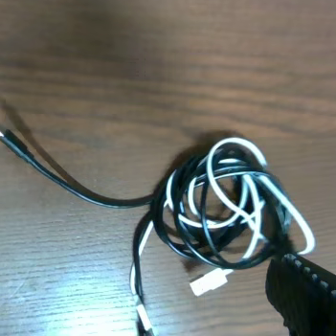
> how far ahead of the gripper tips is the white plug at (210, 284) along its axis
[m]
around 0.099 m
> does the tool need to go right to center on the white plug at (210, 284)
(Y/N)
Y
